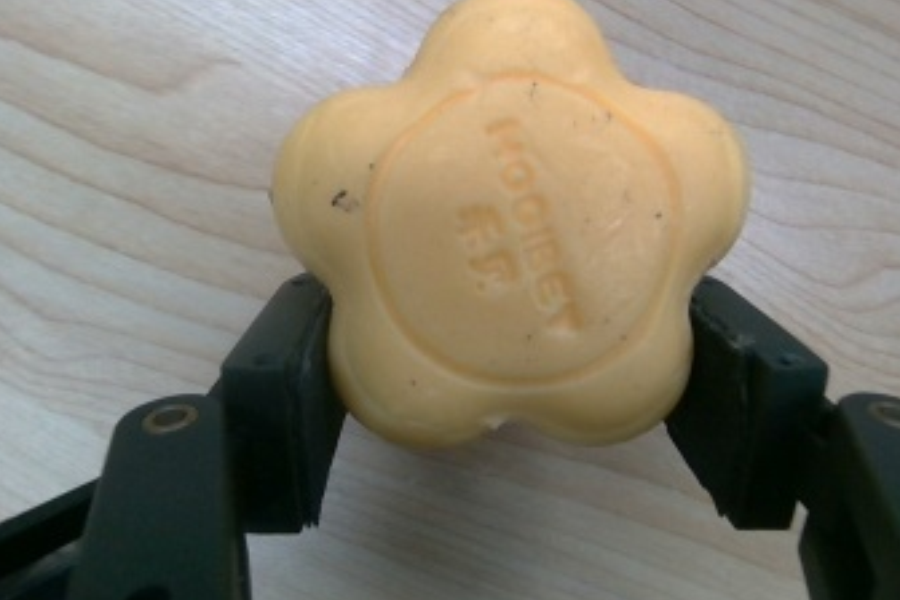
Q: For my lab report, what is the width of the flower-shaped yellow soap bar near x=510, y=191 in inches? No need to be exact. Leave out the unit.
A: 2
